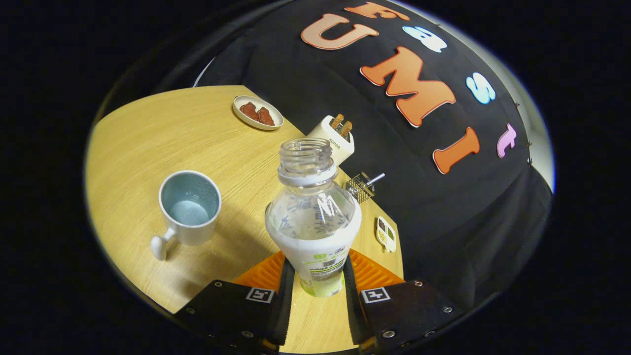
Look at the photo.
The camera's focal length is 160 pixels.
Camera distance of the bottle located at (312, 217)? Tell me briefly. 7.9 cm, roughly.
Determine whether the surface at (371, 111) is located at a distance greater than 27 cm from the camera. yep
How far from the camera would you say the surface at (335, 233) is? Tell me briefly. Looks like 7.8 cm.
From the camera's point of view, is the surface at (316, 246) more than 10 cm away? nope
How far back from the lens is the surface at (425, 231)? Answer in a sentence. The surface at (425, 231) sits about 76.6 cm away.
